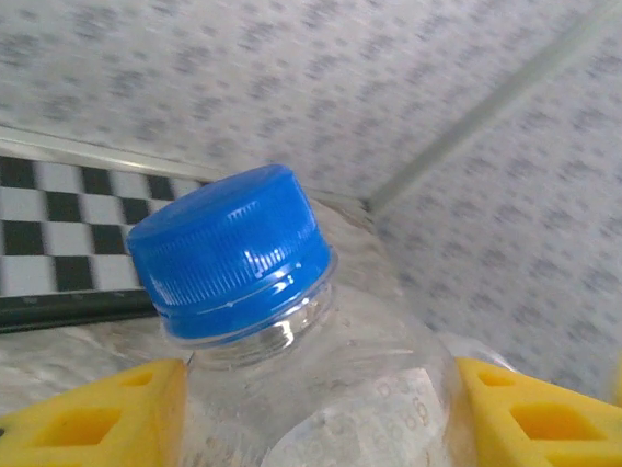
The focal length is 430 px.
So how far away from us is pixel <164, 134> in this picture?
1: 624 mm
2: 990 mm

1

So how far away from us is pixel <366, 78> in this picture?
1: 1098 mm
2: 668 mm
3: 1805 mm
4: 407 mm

2

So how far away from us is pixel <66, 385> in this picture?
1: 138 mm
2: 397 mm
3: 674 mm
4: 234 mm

2

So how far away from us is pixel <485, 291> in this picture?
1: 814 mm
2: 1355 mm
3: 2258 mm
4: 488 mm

1

